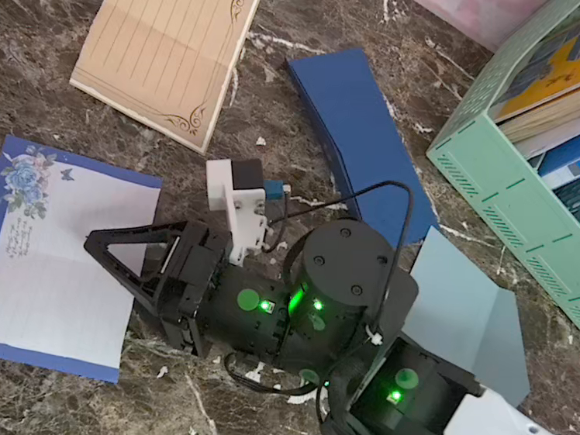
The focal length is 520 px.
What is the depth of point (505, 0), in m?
0.681
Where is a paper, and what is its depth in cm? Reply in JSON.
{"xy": [157, 57], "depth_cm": 48.8}
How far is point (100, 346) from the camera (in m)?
0.406
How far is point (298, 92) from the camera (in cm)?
55.3
